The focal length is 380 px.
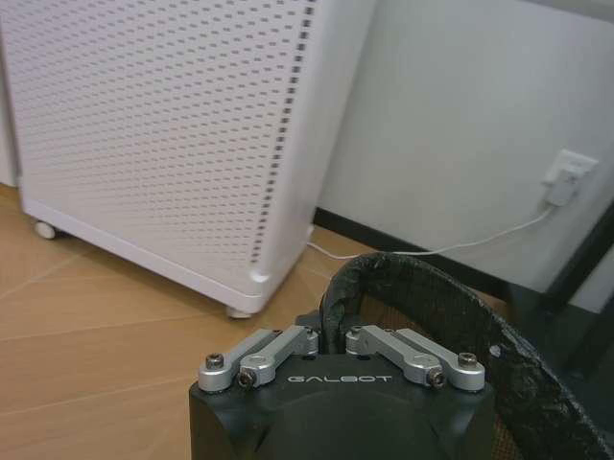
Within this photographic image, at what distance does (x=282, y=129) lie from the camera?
54.9cm

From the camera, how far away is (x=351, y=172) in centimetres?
109.0

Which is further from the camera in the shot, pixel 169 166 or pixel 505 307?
pixel 505 307

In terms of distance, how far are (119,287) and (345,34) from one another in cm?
63.4

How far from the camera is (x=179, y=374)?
635 millimetres

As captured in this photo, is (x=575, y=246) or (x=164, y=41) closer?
(x=164, y=41)

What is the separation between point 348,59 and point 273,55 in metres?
0.206

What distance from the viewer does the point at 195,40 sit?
52.6cm

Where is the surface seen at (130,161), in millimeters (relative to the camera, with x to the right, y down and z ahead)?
(-308, -128, 653)

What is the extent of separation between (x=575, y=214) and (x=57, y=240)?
4.048 feet

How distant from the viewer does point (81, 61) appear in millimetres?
604

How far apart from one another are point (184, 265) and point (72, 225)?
269 mm

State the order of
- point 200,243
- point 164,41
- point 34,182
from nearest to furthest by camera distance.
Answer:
point 164,41 → point 200,243 → point 34,182

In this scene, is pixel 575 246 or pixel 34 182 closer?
pixel 34 182

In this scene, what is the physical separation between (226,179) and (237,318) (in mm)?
313

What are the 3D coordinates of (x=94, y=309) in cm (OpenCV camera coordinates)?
(-40.2, 13.9, 70.6)

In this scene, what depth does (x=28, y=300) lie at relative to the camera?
68.5cm

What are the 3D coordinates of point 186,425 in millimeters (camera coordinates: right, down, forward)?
(-184, 287, 566)

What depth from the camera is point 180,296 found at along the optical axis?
78.9 centimetres

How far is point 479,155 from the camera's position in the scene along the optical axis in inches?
37.69

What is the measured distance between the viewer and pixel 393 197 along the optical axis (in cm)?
107.9

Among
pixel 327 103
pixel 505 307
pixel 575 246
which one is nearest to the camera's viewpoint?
pixel 327 103

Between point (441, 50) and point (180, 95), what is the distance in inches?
25.28
